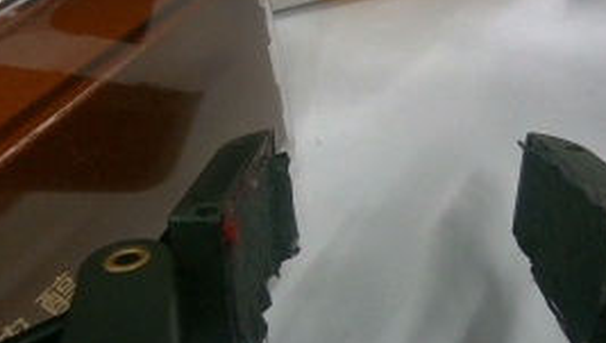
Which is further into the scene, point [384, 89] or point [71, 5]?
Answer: I think point [384, 89].
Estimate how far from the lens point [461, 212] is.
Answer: The depth is 12.5 cm.
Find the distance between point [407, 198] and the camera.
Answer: Approximately 13.0 cm.
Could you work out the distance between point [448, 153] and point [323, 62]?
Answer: Roughly 5.3 cm in a straight line.
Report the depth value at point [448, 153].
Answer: About 13.7 cm from the camera.
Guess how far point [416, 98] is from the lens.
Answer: Depth: 15.0 cm.
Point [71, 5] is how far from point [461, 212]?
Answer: My estimate is 9.7 cm.
